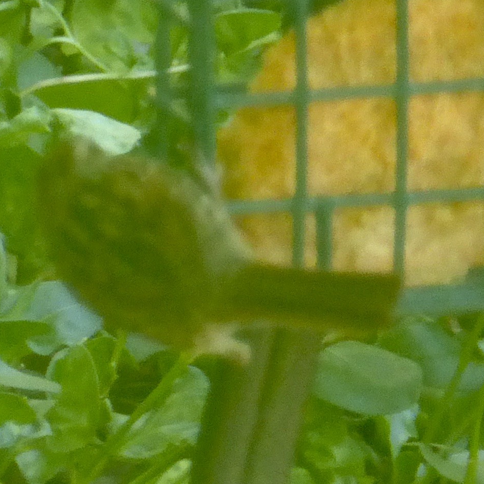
Q: Based on this photo, what's the distance between the blurry bird @ (181, 256) and the yellow suet cake @ (372, 135)?
A: roughly 7.0 cm
Q: The surface at (406, 334) and the surface at (375, 122): which is further from the camera?
A: the surface at (406, 334)
Q: how far away is the blurry bird @ (181, 256) from the camera in this shot
A: roughly 41.5 cm
